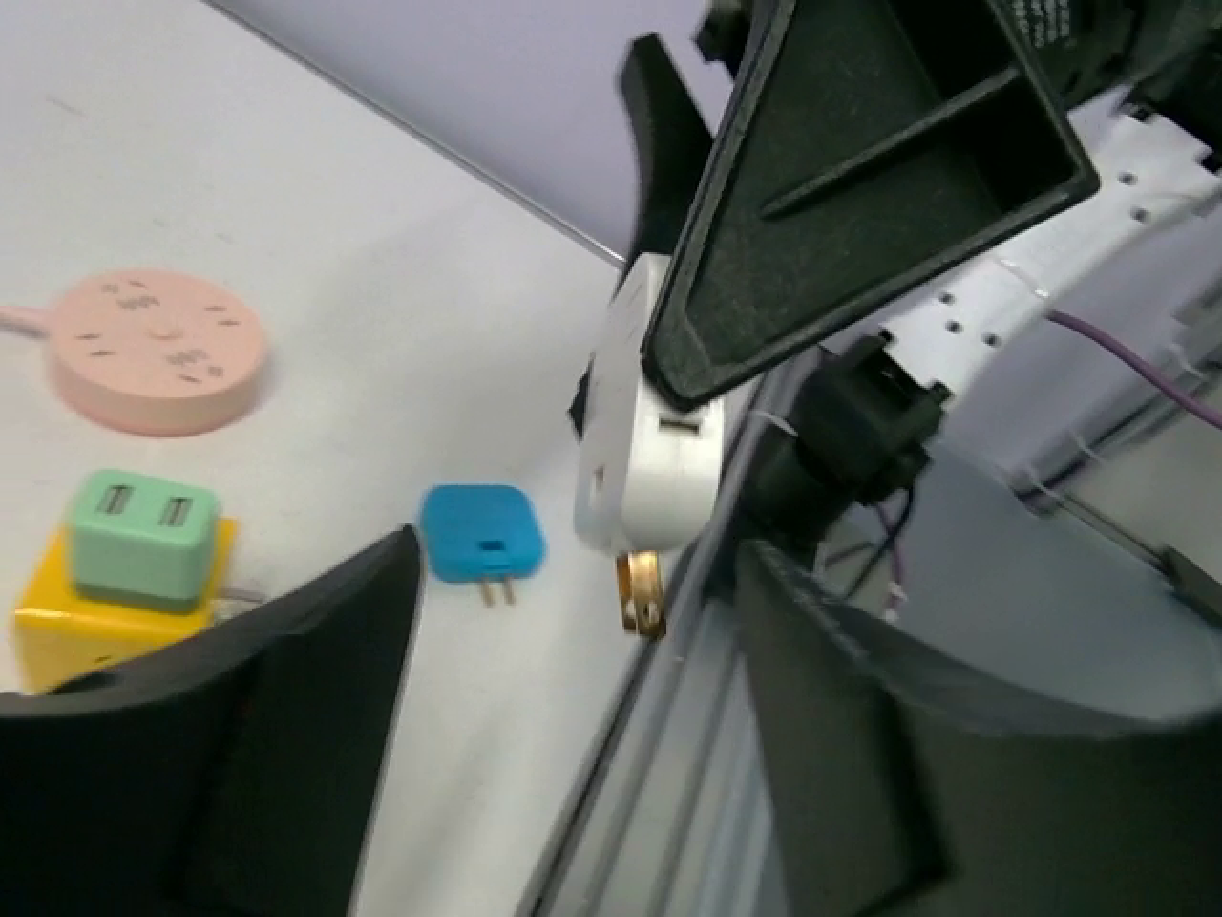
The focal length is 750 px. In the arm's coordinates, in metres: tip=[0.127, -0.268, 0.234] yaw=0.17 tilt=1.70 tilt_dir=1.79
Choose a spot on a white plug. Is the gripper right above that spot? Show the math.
White plug: pixel (652, 457)
Spot straight below the gripper: (578, 552)
Gap right in the image ≈ -0.001 m
Gap up in the image ≈ -0.005 m (measured in the arm's xy plane; from this camera angle, the point appears above the landing spot)
Image right, in the arm's axes = (cos(yaw), sin(yaw)) = (cos(0.17), sin(0.17)) = (0.986, 0.169)
Image up, in the arm's axes = (-sin(yaw), cos(yaw)) = (-0.169, 0.986)
Move = gap right * image right + gap up * image up = -0.001 * (0.986, 0.169) + (-0.005) * (-0.169, 0.986) = (0.000, -0.005) m
Goal = tip + move = (0.127, -0.268) + (0.000, -0.005) = (0.127, -0.273) m
Distance to move = sqrt(0.000^2 + (-0.005)^2) = 0.005 m
Lined up (within 0.02 m)? 0.005 < 0.02, so yes
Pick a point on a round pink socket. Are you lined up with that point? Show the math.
Round pink socket: pixel (155, 352)
Spot straight below the gripper: (578, 552)
Gap right in the image ≈ -0.165 m
Gap up in the image ≈ 0.218 m
Image right, in the arm's axes = (cos(yaw), sin(yaw)) = (cos(0.17), sin(0.17)) = (0.986, 0.169)
Image up, in the arm's axes = (-sin(yaw), cos(yaw)) = (-0.169, 0.986)
Move = gap right * image right + gap up * image up = -0.165 * (0.986, 0.169) + 0.218 * (-0.169, 0.986) = (-0.200, 0.187) m
Goal = tip + move = (0.127, -0.268) + (-0.200, 0.187) = (-0.073, -0.081) m
Distance to move = sqrt((-0.200)^2 + 0.187^2) = 0.274 m
Lined up (within 0.02 m)? 0.274 >= 0.02, so no
